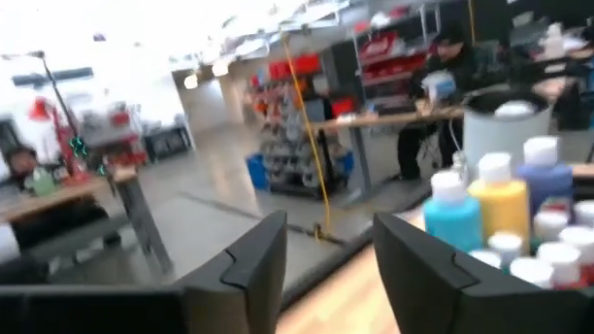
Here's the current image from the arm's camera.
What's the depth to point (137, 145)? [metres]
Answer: 4.89 m.
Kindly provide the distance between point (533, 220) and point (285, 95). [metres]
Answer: 2.84 m.
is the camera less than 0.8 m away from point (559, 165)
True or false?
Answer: True.
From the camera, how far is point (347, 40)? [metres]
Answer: 5.07 m.
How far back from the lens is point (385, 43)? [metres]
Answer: 4.60 m.
